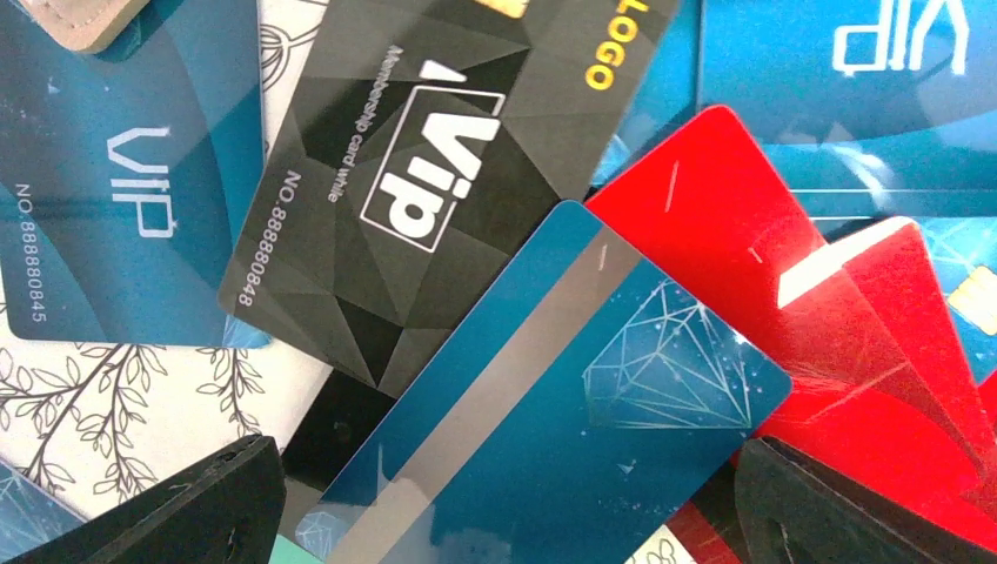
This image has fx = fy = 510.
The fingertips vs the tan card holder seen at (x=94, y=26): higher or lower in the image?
In the image, the fingertips appear lower than the tan card holder seen at (x=94, y=26).
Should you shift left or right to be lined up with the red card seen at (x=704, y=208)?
Hmm, right.
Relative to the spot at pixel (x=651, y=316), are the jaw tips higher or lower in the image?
The jaw tips are lower in the image.
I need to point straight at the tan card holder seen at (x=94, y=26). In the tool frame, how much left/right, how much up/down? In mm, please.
Aligning the claw with the tan card holder seen at (x=94, y=26) in the gripper's frame takes 72 mm to the left and 74 mm up.
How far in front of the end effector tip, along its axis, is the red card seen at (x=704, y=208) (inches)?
Around 0.5 in forward.
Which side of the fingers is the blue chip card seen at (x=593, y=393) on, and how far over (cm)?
Probably 1.5 cm to the right.
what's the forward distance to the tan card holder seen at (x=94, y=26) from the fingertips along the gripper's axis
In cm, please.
2.4 cm in the pointing direction.
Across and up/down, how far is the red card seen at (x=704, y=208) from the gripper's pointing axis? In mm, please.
Aligning the claw with the red card seen at (x=704, y=208) in the gripper's frame takes 32 mm to the right and 46 mm up.
